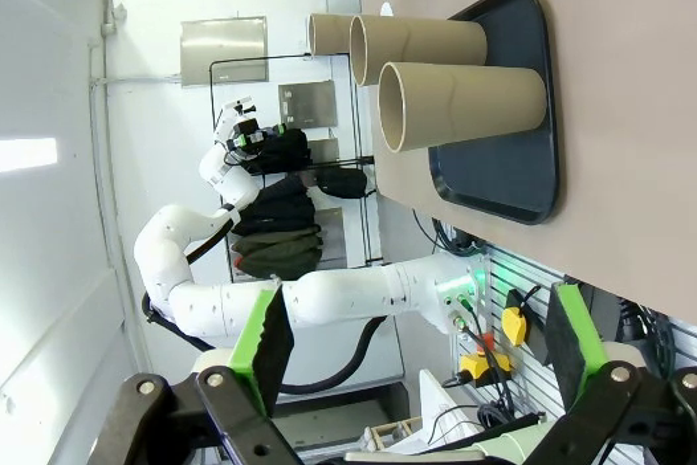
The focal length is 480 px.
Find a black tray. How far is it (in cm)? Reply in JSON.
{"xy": [504, 175], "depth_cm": 58.4}
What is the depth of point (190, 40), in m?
3.796
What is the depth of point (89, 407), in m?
2.392
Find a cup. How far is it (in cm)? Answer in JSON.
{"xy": [433, 105], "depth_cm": 42.8}
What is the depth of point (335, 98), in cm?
424.9
